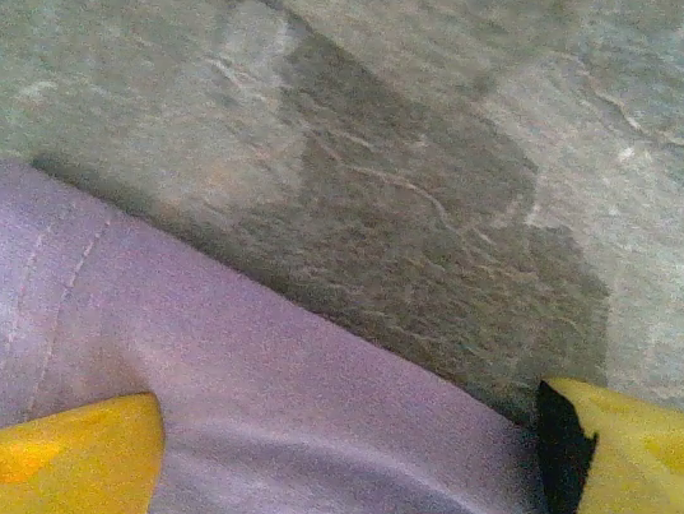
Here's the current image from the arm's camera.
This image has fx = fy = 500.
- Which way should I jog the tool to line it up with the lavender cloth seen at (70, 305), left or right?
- Confirmed: left.
